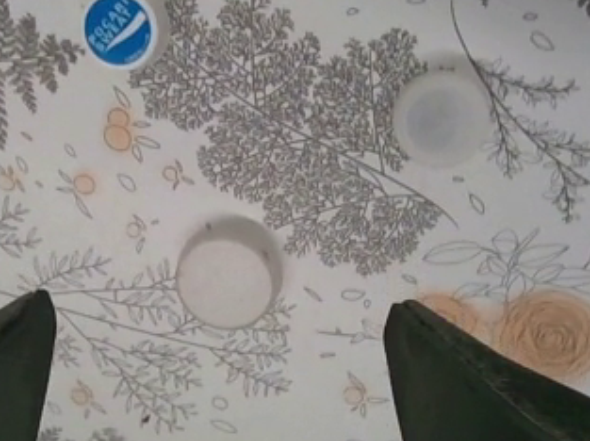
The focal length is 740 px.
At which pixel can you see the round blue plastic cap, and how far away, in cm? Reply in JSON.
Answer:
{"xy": [119, 29], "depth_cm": 25.2}

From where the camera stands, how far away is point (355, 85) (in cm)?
26.5

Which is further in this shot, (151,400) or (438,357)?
(151,400)

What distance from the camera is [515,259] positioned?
0.913ft

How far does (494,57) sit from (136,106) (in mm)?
129

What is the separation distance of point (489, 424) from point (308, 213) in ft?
0.627

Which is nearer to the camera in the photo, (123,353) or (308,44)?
(308,44)

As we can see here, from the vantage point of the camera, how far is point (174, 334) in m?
0.303

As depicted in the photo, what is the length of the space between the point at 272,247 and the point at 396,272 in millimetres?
48

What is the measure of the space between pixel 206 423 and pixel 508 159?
16.2cm

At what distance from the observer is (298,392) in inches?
11.99

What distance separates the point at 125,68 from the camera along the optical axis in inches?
10.08

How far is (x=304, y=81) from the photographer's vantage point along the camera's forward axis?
0.266m

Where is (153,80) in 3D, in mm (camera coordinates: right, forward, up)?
(-53, 271, 52)

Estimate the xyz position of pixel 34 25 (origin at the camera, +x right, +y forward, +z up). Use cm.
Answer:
(-9.8, 26.9, 7.3)

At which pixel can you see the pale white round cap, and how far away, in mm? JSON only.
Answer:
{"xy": [229, 274], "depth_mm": 275}

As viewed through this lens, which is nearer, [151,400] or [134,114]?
[134,114]

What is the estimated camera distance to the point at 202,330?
30.1 cm

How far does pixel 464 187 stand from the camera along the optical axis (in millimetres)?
272
